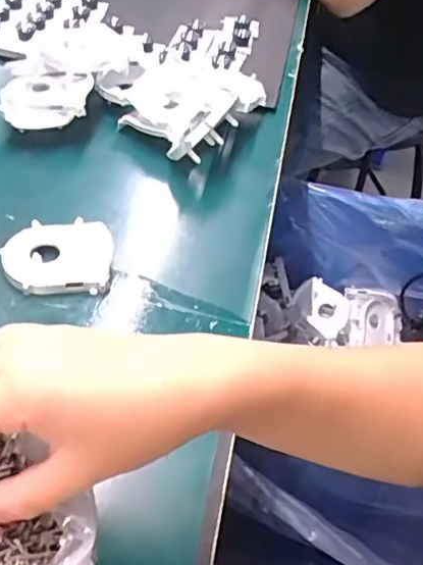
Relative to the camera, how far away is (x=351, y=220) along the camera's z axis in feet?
2.724

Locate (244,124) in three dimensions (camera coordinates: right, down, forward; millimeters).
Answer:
(33, -161, 623)

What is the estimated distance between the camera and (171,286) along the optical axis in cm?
47.3

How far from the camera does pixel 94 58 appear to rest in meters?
0.584

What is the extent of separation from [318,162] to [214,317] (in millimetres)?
696

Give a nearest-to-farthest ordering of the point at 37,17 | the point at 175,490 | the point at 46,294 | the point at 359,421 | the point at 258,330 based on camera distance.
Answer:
the point at 359,421, the point at 175,490, the point at 46,294, the point at 37,17, the point at 258,330

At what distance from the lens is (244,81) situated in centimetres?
63.1

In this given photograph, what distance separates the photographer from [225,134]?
0.582 metres

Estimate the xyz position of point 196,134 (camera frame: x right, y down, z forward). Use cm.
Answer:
(-1.3, -12.9, 53.1)

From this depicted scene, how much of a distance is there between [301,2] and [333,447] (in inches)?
26.41

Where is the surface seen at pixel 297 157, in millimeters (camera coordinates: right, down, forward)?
(148, -216, 1066)

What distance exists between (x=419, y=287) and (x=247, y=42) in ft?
1.335

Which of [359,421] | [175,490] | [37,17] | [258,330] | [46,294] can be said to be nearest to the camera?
[359,421]

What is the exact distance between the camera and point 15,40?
2.142 feet

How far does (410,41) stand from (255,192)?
59.9cm

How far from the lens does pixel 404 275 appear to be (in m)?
0.856

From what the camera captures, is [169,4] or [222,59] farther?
[169,4]

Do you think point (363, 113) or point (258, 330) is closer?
point (258, 330)

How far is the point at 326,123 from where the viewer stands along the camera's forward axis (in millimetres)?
1030

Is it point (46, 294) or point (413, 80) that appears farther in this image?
point (413, 80)

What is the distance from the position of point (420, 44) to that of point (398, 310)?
18.36 inches

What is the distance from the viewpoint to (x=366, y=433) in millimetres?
324

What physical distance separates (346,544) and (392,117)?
74.3 centimetres
